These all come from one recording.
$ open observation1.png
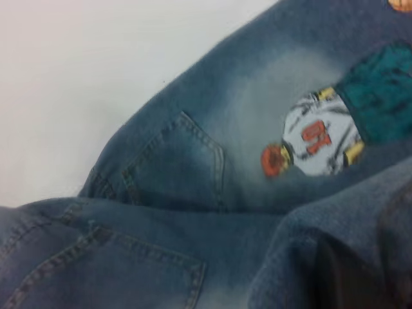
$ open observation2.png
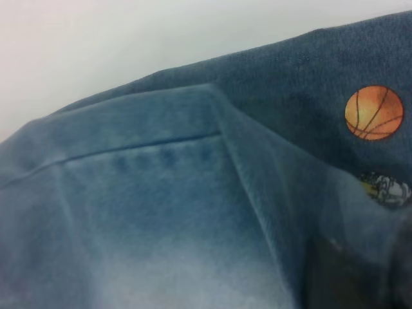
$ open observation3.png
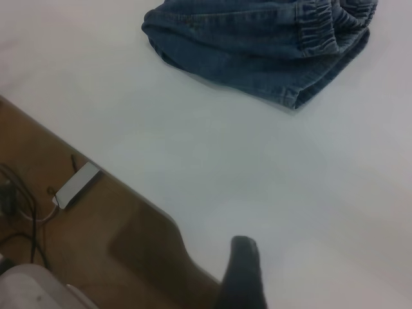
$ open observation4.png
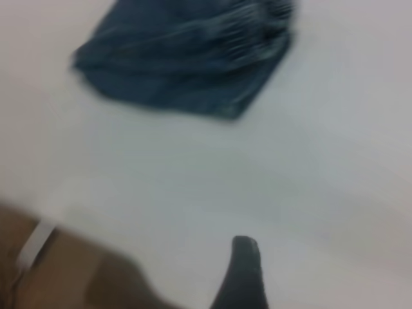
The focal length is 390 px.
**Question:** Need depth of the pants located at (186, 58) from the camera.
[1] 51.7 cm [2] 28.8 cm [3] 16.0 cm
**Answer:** 1

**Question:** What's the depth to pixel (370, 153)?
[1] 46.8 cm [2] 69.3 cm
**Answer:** 1

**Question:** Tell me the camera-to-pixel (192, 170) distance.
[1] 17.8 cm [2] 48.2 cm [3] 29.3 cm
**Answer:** 2

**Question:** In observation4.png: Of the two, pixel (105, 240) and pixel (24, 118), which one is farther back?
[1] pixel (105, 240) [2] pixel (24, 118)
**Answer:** 2

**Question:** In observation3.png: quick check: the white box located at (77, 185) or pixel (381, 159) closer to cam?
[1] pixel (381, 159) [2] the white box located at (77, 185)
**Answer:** 1

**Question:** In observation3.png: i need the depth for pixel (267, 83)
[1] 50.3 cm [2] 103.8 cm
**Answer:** 1

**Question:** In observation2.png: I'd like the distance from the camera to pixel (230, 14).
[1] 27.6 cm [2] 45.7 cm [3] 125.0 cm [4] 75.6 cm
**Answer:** 1

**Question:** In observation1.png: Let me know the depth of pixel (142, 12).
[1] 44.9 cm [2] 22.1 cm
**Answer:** 1

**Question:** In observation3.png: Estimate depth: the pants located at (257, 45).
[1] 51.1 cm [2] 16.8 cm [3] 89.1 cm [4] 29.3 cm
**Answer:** 1

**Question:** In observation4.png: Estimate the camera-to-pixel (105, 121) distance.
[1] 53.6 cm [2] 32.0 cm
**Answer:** 1

